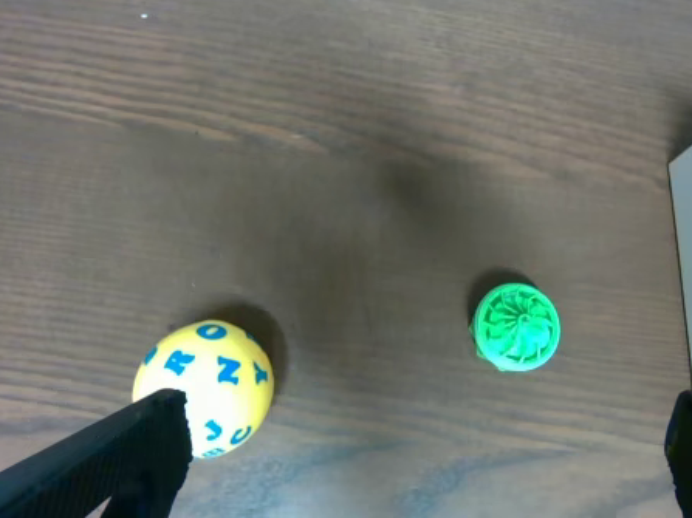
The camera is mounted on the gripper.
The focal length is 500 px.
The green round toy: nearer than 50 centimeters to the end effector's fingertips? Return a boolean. True
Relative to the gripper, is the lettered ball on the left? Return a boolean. True
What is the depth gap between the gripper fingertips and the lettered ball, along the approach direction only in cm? About 11.5 centimeters
